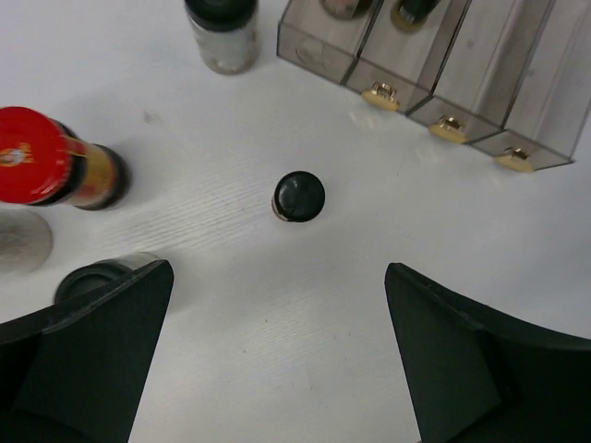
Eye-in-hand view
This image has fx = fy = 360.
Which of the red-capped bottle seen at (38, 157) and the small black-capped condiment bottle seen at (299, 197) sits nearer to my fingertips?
the small black-capped condiment bottle
